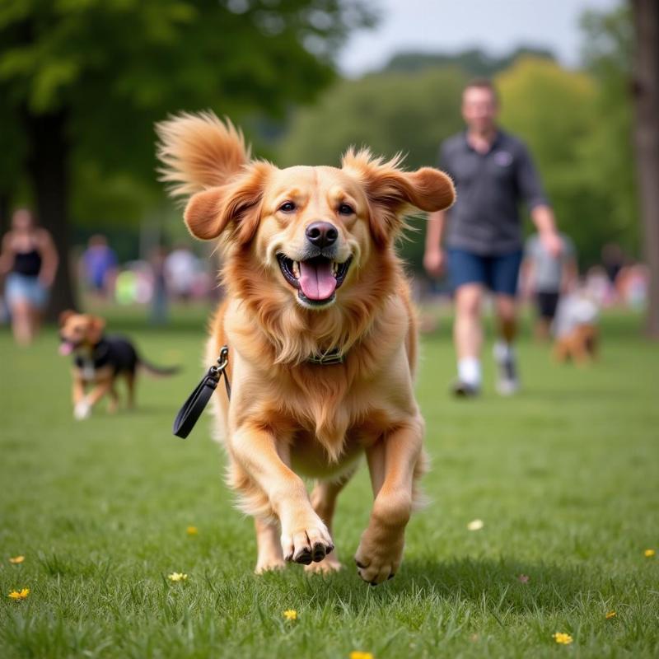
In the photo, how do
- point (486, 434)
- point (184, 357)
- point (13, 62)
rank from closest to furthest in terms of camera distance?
point (486, 434)
point (184, 357)
point (13, 62)

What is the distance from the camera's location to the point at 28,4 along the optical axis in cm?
1998

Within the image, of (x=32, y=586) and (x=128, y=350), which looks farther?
(x=128, y=350)

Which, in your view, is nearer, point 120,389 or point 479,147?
point 479,147

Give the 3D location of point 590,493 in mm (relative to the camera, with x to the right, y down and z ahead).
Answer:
(1574, 987, 6000)

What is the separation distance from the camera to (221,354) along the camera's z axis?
4211 millimetres

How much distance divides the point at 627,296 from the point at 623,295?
2.90 ft

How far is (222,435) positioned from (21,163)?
2020 centimetres

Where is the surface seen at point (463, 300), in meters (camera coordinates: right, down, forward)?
(1.26, -0.28, 9.38)

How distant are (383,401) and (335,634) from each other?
1.08 metres

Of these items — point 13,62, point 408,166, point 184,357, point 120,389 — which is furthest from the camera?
point 13,62

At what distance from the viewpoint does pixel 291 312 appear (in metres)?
3.93

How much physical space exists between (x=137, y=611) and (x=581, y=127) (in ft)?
189

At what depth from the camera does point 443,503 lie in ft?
18.9

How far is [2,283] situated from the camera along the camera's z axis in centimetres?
2970

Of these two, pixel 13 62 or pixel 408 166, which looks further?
pixel 13 62

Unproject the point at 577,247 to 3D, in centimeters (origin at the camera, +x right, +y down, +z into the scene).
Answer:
(1500, -497, 6022)

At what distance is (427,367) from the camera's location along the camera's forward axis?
15.2 metres

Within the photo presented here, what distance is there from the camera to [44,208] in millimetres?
22969

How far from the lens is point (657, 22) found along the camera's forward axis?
20516mm

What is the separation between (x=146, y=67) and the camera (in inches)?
824

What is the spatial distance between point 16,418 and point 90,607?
647 cm

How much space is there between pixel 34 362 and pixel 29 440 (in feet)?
23.9
